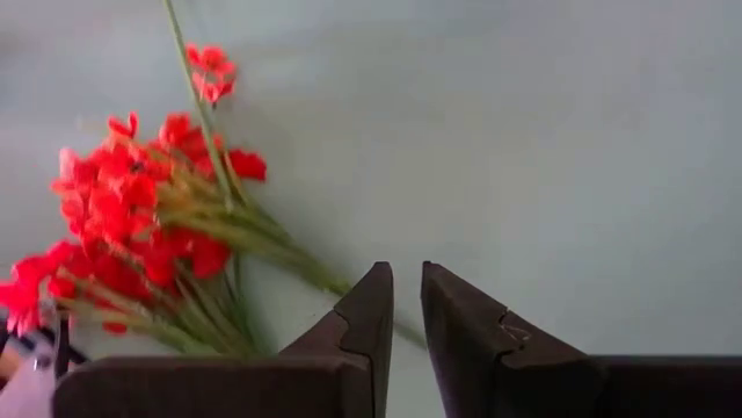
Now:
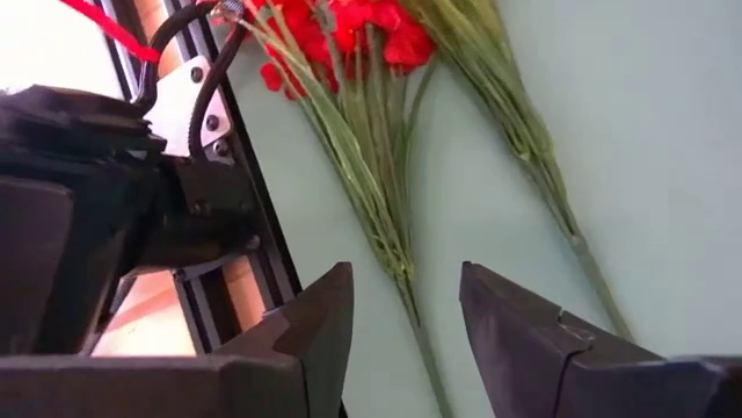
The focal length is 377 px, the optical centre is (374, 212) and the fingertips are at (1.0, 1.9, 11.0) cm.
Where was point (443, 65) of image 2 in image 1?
[242, 256]
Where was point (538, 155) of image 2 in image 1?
[334, 288]
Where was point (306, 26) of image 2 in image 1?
[123, 280]
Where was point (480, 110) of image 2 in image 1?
[285, 271]
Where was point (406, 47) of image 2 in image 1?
[208, 259]
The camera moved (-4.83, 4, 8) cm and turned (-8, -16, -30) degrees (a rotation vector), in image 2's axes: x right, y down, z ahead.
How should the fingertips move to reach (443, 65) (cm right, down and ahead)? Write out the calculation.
Match in image 1: (242, 256)
Lens distortion: small
With the camera's turn undone = (242, 256) rotated by (8, 16, 30) degrees = (357, 162)
Parallax in y = 162 − 65 = 97 px
Pixels from centre = 162 − 212 = -50 px
Depth = (focal length × move down − pixels from centre × move ahead) / parallax = (377 × 4 − (-50) × 8) / 97 = (1508 − (-400)) / 97 = 1908 / 97 = 19.7 cm
Right of the camera = (x − centre x) × depth / focal length = (443 − 374) × 19.7 / 377 = 3.6 cm
Down from the camera = (y − centre y) × depth / focal length = (65 − 212) × 19.7 / 377 = -7.7 cm
From the fingertips = (right, down, depth) − fingertips = (3.6, -7.7, 19.7) − (1.0, 1.9, 11.0) = (2.6, -9.6, 8.7) cm
Between the fingers? no
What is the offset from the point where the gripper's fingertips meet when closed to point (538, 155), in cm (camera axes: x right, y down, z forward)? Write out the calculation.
Match in image 1: (334, 288)
Lens distortion: small
With the camera's turn undone = (334, 288) rotated by (8, 16, 30) degrees = (416, 234)
Parallax in x = 416 − 538 = -122 px
Pixels from centre = 416 − 374 = 42 px
Depth = (focal length × move right − pixels from centre × move ahead) / parallax = (377 × (-4.83) − 42 × 8) / (-122) = (-1820.91 − 336) / (-122) = -2156.91 / (-122) = 17.7 cm
Right of the camera = (x − centre x) × depth / focal length = (538 − 374) × 17.7 / 377 = 7.7 cm
Down from the camera = (y − centre y) × depth / focal length = (155 − 212) × 17.7 / 377 = -2.7 cm
From the fingertips = (right, down, depth) − fingertips = (7.7, -2.7, 17.7) − (1.0, 1.9, 11.0) = (6.7, -4.6, 6.7) cm
Between the fingers? no
